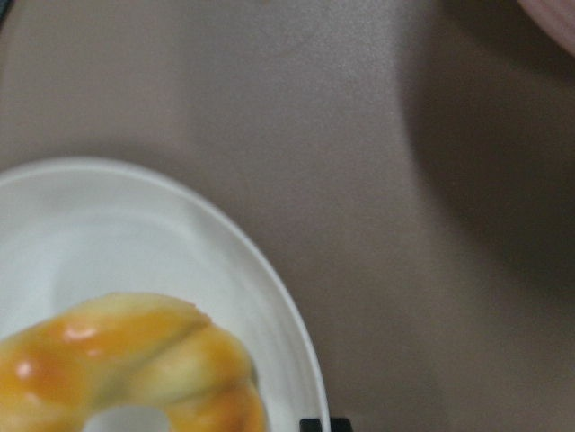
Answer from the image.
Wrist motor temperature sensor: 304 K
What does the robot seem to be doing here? handling food at a table
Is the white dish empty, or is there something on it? It isn't empty; a piece of bread is sitting on it.
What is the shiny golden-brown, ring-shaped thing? a bread ring or donut
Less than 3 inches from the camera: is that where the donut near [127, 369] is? No.
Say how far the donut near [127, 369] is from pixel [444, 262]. 4.8 inches.
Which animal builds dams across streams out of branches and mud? the beaver
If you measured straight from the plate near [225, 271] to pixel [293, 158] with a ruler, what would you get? 2.1 inches.
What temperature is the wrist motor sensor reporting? The wrist motor sensor reports 304 K.
